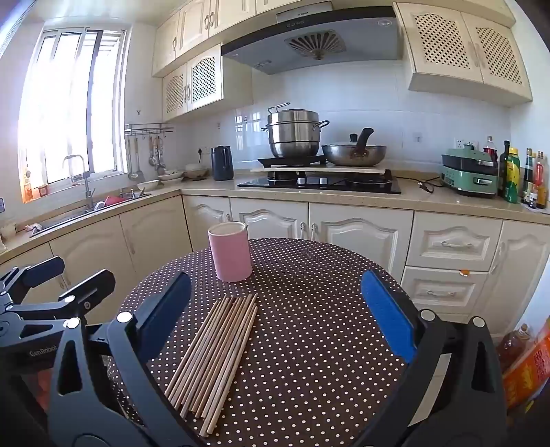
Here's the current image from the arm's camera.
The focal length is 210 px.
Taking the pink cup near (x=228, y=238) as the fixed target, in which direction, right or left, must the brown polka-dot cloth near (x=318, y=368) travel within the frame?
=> Left.
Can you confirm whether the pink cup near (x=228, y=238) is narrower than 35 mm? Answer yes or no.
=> No.
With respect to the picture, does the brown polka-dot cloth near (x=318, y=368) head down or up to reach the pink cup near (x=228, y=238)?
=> Up.
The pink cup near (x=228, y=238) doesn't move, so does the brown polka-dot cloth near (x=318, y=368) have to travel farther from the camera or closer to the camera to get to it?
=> Farther.
